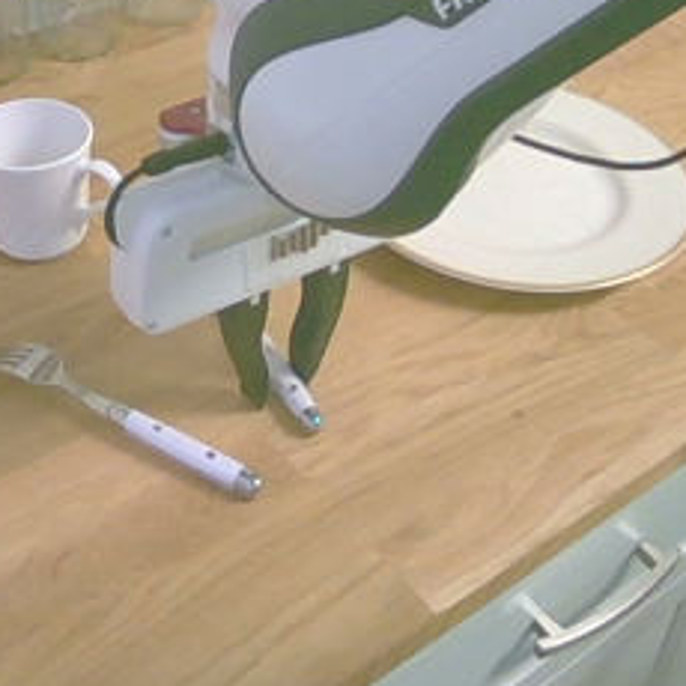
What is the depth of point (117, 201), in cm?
55.3
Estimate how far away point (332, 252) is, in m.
0.626
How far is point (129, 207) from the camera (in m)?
0.558
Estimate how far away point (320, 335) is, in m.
0.669
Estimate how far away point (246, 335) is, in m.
0.637
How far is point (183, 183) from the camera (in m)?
0.567
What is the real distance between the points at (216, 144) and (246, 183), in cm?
2.4
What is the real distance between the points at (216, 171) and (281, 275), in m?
0.077
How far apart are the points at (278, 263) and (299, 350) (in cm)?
10.4
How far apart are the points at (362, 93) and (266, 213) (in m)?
0.201
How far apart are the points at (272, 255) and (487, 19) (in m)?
0.257
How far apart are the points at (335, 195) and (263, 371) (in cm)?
26.2
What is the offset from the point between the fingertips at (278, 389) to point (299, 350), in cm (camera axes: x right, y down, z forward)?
1.2, -2.3, 0.0
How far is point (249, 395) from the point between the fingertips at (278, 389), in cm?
2.9
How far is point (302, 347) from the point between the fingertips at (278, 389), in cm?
2.9
